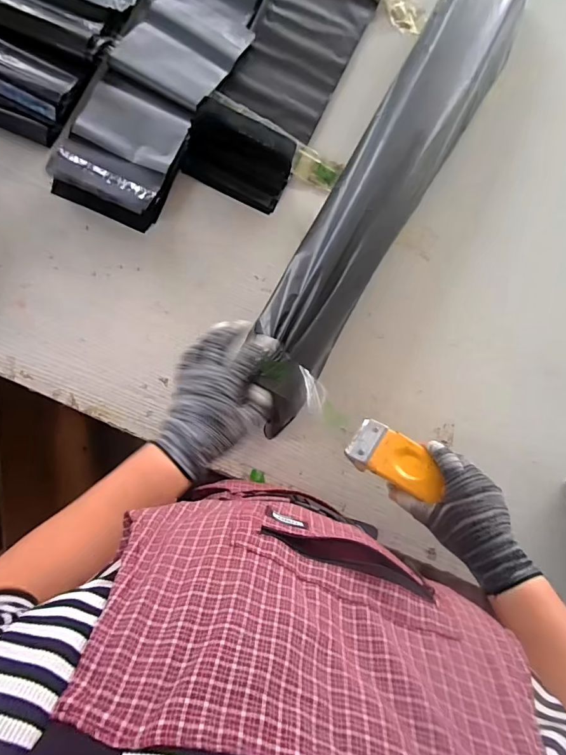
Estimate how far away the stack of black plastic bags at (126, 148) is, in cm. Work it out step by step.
Edge pixels: (151, 93), (88, 209)
Actual size: about 19.1 cm
Size in pixels = sqrt((151 - 88)^2 + (209 - 93)^2) = 132 px
Focal length: about 420 px
Distance = focal length * actual size / size in pixels = 420 * 19.1 / 132 = 60.8 cm
